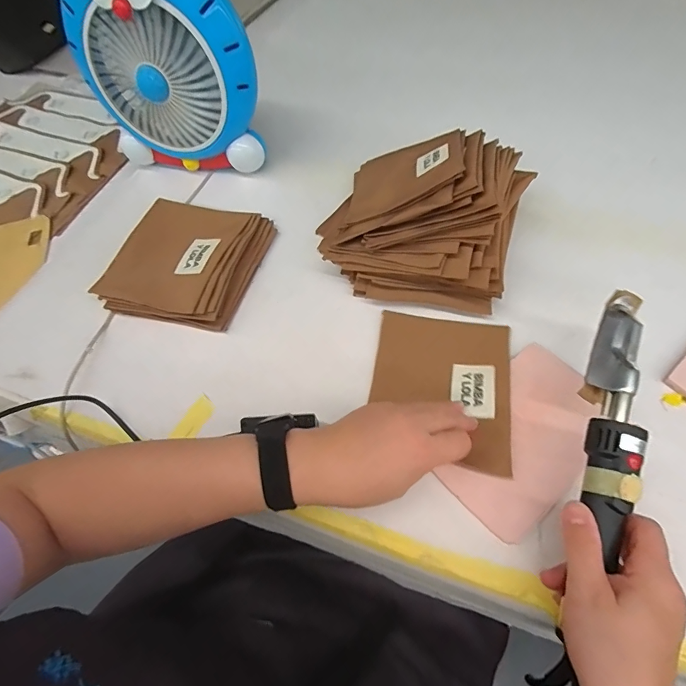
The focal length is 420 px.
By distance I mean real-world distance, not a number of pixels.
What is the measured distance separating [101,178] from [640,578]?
85.2 centimetres

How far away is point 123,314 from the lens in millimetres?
494

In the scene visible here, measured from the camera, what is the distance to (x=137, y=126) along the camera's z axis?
593 mm

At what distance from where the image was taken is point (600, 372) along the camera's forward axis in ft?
1.12

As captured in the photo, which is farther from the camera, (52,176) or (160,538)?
(52,176)

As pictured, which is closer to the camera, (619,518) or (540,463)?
(619,518)

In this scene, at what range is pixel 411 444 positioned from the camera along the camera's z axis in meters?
0.32

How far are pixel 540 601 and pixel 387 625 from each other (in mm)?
219

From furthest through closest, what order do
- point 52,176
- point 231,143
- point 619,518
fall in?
1. point 52,176
2. point 231,143
3. point 619,518

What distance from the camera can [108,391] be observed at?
17.57 inches

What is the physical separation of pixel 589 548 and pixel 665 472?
0.15 meters

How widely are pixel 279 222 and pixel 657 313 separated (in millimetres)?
468

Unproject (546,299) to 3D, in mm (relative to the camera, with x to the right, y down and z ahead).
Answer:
(237, -50, 485)

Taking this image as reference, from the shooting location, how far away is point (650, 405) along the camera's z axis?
400 millimetres

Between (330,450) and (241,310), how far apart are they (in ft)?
0.78

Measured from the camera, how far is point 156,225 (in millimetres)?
546

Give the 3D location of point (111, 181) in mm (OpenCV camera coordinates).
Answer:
(-383, -268, 691)

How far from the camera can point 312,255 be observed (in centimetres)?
52.7

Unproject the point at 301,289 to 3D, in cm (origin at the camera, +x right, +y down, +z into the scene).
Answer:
(-5.0, -6.4, 50.2)

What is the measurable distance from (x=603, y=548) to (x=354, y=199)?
45.9 cm

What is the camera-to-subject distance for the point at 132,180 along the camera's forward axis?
652 mm

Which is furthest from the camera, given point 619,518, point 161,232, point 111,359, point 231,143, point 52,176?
point 52,176

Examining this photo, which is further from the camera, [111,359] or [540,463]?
[111,359]
